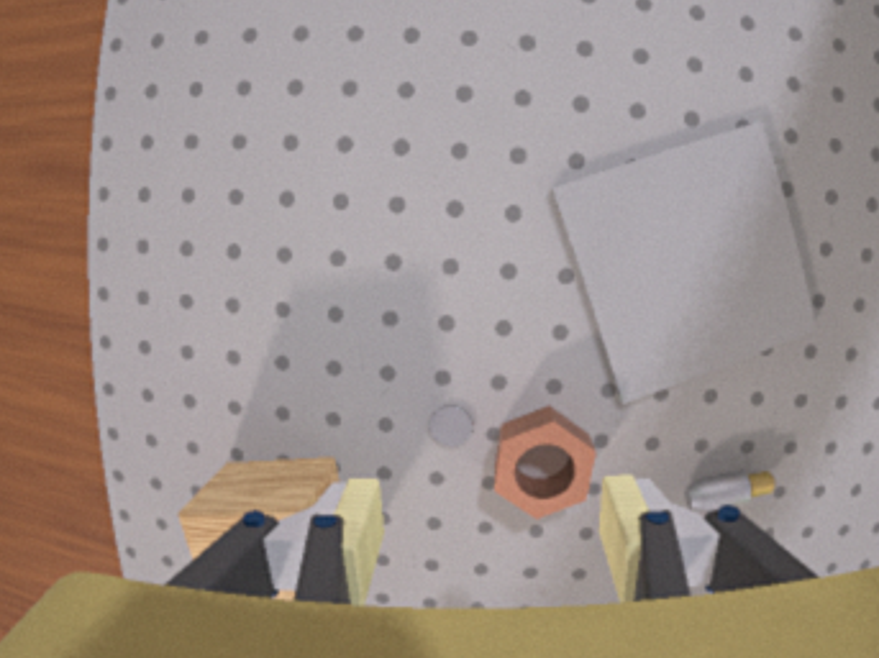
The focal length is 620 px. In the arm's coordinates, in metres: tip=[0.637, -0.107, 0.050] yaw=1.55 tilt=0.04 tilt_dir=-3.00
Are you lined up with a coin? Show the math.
Coin: at (452, 426)
Where the gripper would land: (491, 365)
Error right in the image ≈ -0.017 m
Error up in the image ≈ -0.026 m
Image right, in the arm's axes = (cos(yaw), sin(yaw)) = (cos(1.55), sin(1.55)) = (0.021, 1.000)
Image up, in the arm's axes = (-sin(yaw), cos(yaw)) = (-1.000, 0.021)
Move = error right × image right + error up × image up = -0.017 × (0.021, 1.000) + (-0.026) × (-1.000, 0.021) = (0.026, -0.018) m
Target = tip + move = (0.637, -0.107) + (0.026, -0.018) = (0.663, -0.125) m
Distance to move = √(0.026² + (-0.018)²) = 0.032 m
Lined up (within 0.02 m)? 0.032 ≥ 0.02, so no
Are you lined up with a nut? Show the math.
Nut: at (554, 485)
Where the gripper would land: (491, 365)
Error right in the image ≈ 0.026 m
Error up in the image ≈ -0.050 m
Image right, in the arm's axes = (cos(yaw), sin(yaw)) = (cos(1.55), sin(1.55)) = (0.021, 1.000)
Image up, in the arm's axes = (-sin(yaw), cos(yaw)) = (-1.000, 0.021)
Move = error right × image right + error up × image up = 0.026 × (0.021, 1.000) + (-0.050) × (-1.000, 0.021) = (0.051, 0.025) m
Target = tip + move = (0.637, -0.107) + (0.051, 0.025) = (0.688, -0.082) m
Distance to move = √(0.051² + 0.025²) = 0.057 m
Lined up (within 0.02 m)? 0.057 ≥ 0.02, so no
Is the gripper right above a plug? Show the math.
Plug: at (729, 490)
Where the gripper would land: (491, 365)
Error right in the image ≈ 0.104 m
Error up in the image ≈ -0.056 m
Image right, in the arm's axes = (cos(yaw), sin(yaw)) = (cos(1.55), sin(1.55)) = (0.021, 1.000)
Image up, in the arm's axes = (-sin(yaw), cos(yaw)) = (-1.000, 0.021)
Move = error right × image right + error up × image up = 0.104 × (0.021, 1.000) + (-0.056) × (-1.000, 0.021) = (0.058, 0.103) m
Target = tip + move = (0.637, -0.107) + (0.058, 0.103) = (0.695, -0.004) m
Distance to move = √(0.058² + 0.103²) = 0.118 m
Lined up (within 0.02 m)? 0.118 ≥ 0.02, so no
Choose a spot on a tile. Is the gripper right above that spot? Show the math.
Tile: at (688, 259)
Where the gripper would land: (491, 365)
Error right in the image ≈ 0.080 m
Error up in the image ≈ 0.044 m
Image right, in the arm's axes = (cos(yaw), sin(yaw)) = (cos(1.55), sin(1.55)) = (0.021, 1.000)
Image up, in the arm's axes = (-sin(yaw), cos(yaw)) = (-1.000, 0.021)
Move = error right × image right + error up × image up = 0.080 × (0.021, 1.000) + 0.044 × (-1.000, 0.021) = (-0.042, 0.081) m
Target = tip + move = (0.637, -0.107) + (-0.042, 0.081) = (0.595, -0.026) m
Distance to move = √((-0.042)² + 0.081²) = 0.091 m
Lined up (within 0.02 m)? 0.091 ≥ 0.02, so no
